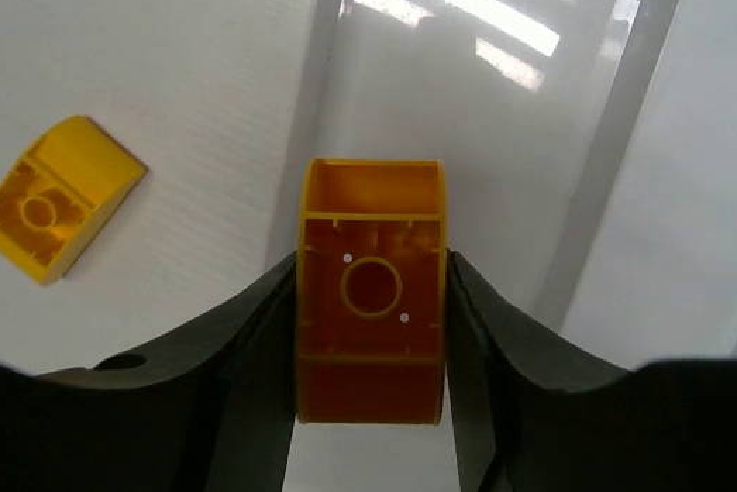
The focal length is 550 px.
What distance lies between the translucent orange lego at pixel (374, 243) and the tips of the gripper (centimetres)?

Close to 1.7 centimeters.

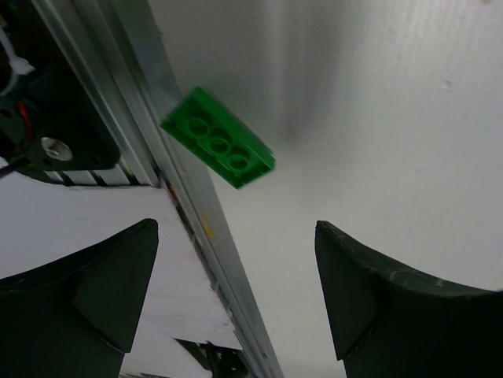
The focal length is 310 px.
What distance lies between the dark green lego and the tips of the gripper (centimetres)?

Close to 6.1 centimeters.

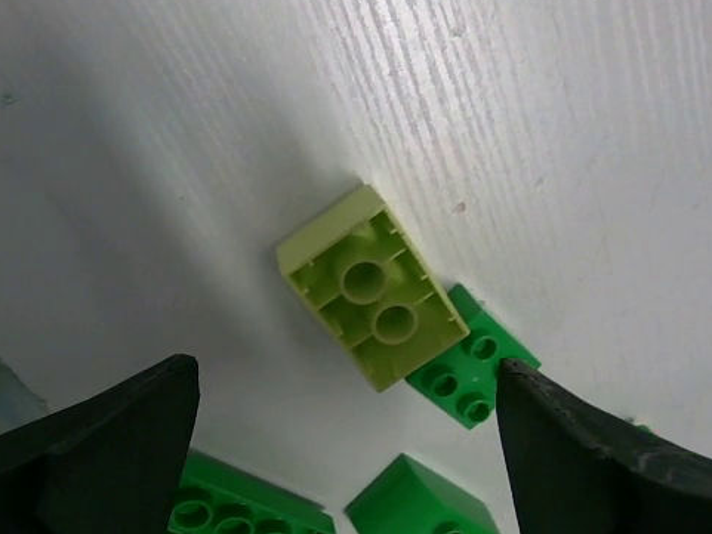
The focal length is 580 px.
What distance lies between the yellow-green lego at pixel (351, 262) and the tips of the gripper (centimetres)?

Close to 2.7 centimeters.

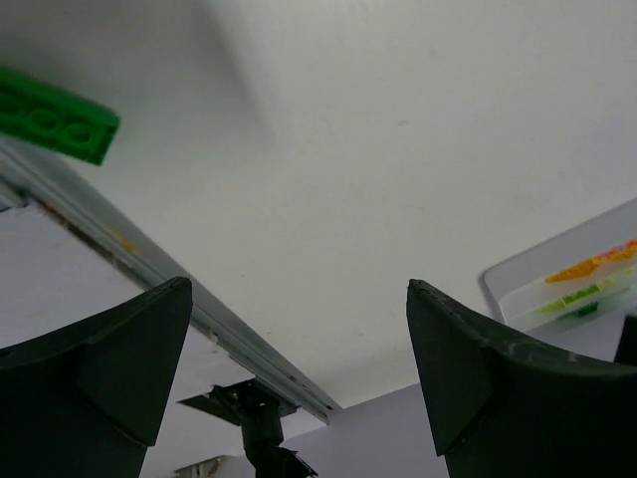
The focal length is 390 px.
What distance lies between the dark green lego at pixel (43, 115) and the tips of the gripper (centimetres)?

Close to 16.0 centimeters.

